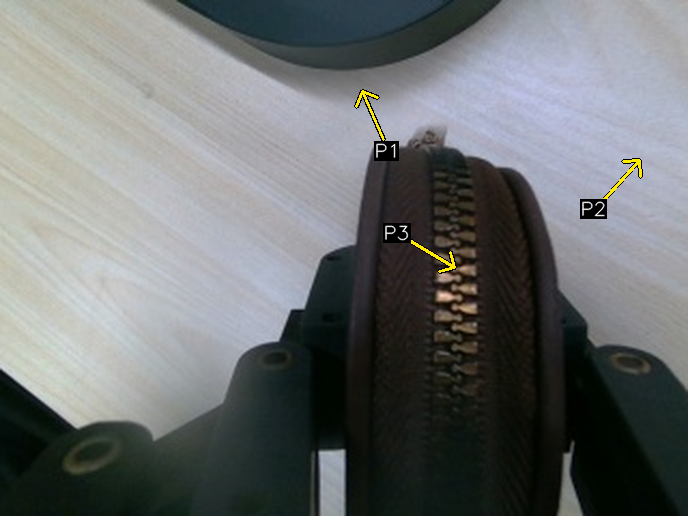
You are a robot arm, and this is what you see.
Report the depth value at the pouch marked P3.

71 millimetres

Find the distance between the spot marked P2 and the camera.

142 millimetres

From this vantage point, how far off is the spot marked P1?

165 millimetres

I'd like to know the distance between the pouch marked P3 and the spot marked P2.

110 millimetres

